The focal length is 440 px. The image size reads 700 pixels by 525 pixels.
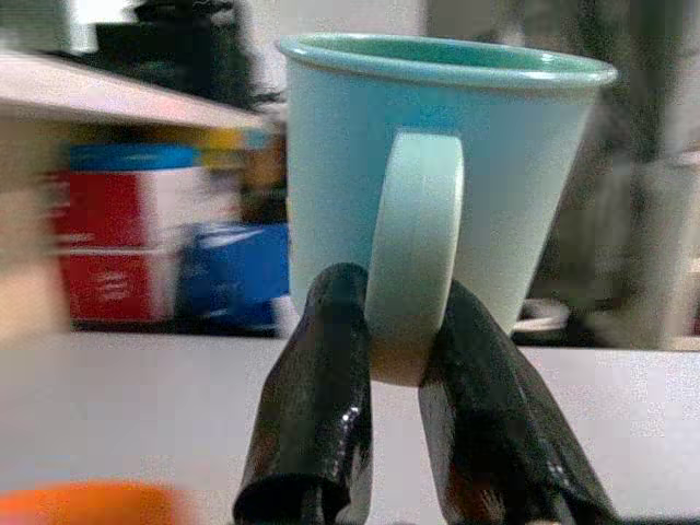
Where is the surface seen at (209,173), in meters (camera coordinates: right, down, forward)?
(-0.267, -0.156, 0.827)

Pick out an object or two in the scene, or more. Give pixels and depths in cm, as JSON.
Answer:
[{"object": "teal mug", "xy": [436, 163], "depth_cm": 7.5}]

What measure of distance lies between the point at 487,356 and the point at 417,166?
0.03m

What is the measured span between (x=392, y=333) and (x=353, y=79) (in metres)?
0.05

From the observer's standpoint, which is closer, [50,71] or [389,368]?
[389,368]

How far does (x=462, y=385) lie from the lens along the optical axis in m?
0.06

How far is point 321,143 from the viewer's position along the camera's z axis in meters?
0.10

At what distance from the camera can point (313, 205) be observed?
11.5 centimetres

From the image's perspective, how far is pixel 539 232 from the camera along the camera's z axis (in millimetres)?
116

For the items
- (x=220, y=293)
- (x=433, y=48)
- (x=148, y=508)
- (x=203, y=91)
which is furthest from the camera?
(x=203, y=91)

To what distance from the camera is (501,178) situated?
9.7 centimetres

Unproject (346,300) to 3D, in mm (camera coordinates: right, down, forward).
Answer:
(-1, 8, 78)

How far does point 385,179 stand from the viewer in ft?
0.25

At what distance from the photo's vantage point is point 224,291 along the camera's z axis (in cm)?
60.1

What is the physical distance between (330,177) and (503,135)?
0.04 m

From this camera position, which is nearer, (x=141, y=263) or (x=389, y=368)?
(x=389, y=368)

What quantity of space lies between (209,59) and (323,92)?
83.1 centimetres

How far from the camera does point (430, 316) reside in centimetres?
7.1
